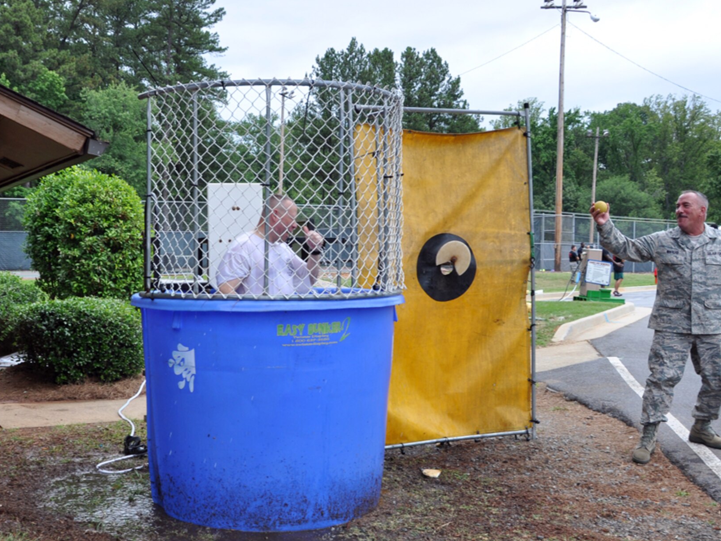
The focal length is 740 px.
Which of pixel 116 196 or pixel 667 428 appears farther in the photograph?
pixel 116 196

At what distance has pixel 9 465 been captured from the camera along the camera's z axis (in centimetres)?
512

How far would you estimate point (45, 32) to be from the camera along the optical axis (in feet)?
152

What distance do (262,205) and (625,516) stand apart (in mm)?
2762

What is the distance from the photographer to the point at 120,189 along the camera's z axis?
386 inches

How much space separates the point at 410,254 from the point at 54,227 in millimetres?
6147

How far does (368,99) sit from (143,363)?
193 inches

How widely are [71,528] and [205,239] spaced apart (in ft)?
5.55

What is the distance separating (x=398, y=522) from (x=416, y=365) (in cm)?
148

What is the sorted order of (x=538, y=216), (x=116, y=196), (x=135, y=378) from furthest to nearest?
(x=538, y=216) → (x=116, y=196) → (x=135, y=378)

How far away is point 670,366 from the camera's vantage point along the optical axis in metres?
5.43

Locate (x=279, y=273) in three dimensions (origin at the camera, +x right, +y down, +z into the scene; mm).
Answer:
(-433, 14, 3973)

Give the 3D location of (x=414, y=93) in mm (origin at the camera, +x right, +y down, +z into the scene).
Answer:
(4006, -13048, 54167)

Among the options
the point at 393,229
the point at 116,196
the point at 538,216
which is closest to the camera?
the point at 393,229

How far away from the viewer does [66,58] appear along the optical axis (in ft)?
151

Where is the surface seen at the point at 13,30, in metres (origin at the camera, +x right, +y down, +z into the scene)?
(-20.27, -14.03, 44.03)

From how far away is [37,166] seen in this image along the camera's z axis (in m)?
7.40

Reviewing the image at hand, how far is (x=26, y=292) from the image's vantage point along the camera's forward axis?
32.9 feet

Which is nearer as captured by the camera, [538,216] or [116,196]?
[116,196]

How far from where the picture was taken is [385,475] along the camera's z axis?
16.5 feet

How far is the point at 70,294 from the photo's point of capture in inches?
387

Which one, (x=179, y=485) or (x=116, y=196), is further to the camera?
(x=116, y=196)

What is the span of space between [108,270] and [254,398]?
21.1 ft
